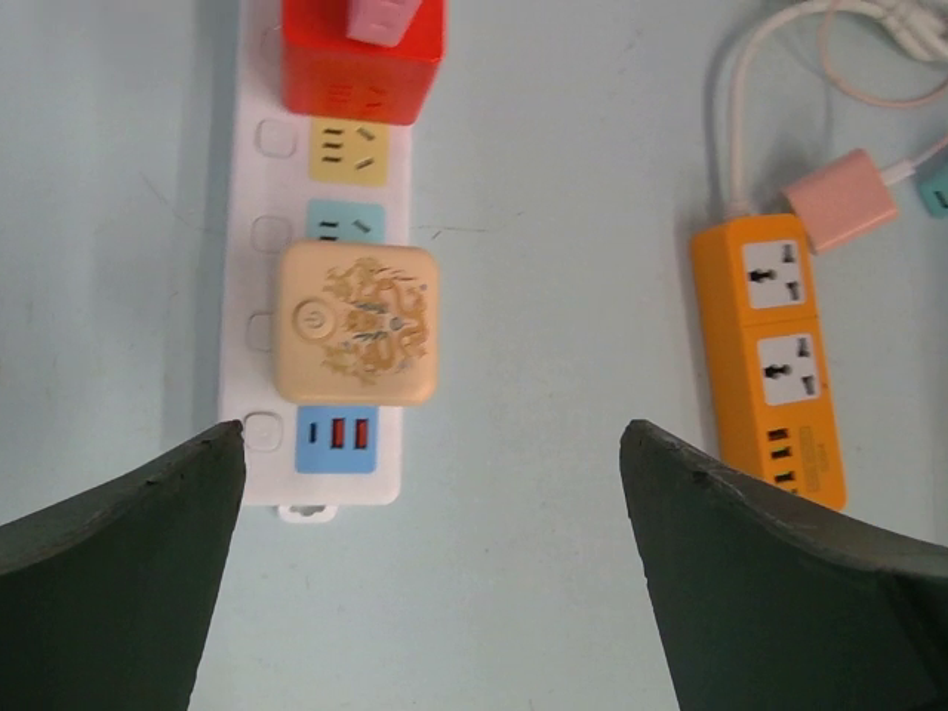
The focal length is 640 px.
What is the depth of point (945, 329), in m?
0.388
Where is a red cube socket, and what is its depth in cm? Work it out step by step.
Location: (348, 80)
Edges: (283, 62), (439, 62)
Span in the image = 439 - 283 = 156 px
Real span ≈ 5.7 cm
Depth = focal length · real span / span in the image = 640 · 5.7 / 156 = 23.4 cm
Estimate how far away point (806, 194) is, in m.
0.340
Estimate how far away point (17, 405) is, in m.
0.273
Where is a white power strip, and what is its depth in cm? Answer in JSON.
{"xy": [274, 188], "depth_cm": 27.3}
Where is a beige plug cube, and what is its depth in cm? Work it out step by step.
Location: (357, 289)
Edges: (273, 321), (436, 324)
Span in the image = √((436 - 273)² + (324 - 321)²) = 163 px
Real span ≈ 5.6 cm
Depth = focal length · real span / span in the image = 640 · 5.6 / 163 = 22.0 cm
